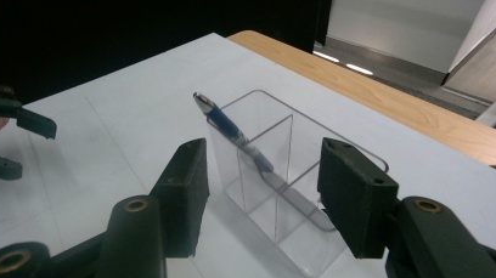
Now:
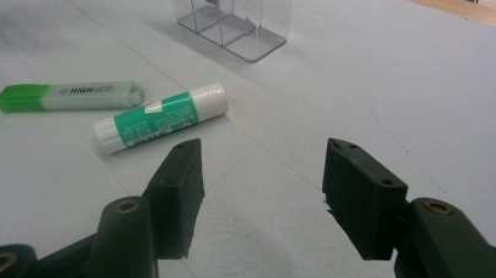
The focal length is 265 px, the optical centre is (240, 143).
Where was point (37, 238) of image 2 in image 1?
out of view
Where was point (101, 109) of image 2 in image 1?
out of view
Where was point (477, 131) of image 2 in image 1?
out of view
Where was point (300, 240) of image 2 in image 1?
out of view
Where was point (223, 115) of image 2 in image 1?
out of view
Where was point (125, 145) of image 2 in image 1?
out of view
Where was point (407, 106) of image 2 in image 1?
out of view
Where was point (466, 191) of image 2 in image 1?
out of view
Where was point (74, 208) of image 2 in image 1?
out of view
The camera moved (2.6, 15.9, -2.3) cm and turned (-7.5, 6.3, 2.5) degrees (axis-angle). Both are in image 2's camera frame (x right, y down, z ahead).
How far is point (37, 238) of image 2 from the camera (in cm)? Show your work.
Same point in image 1: out of view, so can't triangulate
Estimated depth ~ 15.9 cm
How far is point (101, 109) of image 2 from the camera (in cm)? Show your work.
Same point in image 1: out of view, so can't triangulate
Estimated depth ~ 22.6 cm
